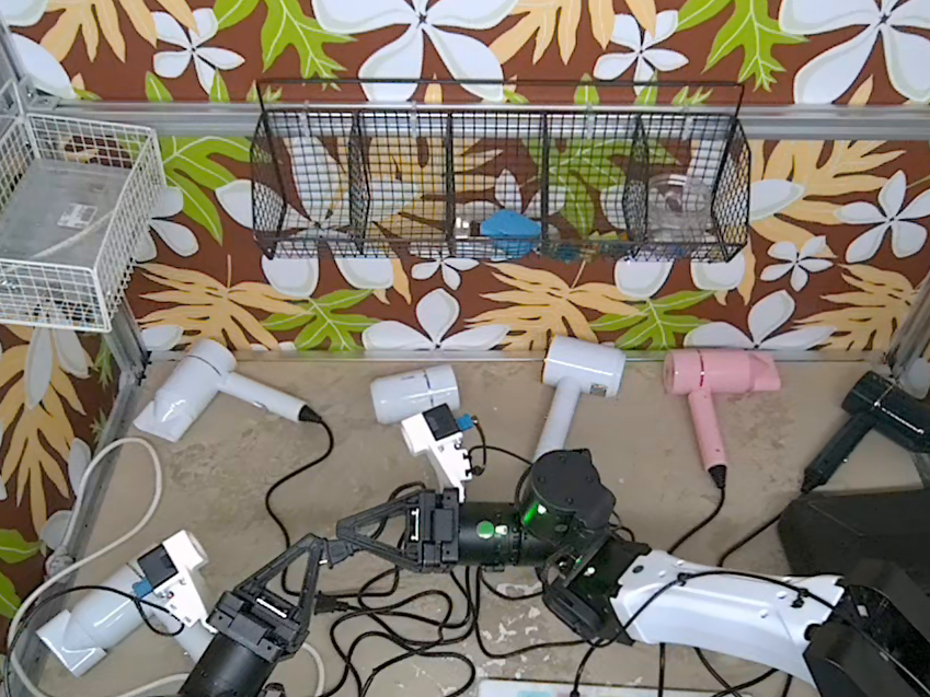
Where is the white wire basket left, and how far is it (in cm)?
(37, 222), 86.5 cm
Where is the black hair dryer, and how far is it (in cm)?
(874, 403), 111.0 cm
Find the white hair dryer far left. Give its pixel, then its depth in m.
(193, 379), 1.145 m
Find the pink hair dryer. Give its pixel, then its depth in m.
(698, 375), 1.136 m
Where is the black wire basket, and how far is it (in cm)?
(359, 167), 98.1 cm
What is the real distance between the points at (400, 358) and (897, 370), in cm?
78.5
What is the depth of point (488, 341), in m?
1.26
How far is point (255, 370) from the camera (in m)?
1.22
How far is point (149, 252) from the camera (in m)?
1.12
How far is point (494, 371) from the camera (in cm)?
121.9
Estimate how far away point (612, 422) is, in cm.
114.2
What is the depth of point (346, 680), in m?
0.91
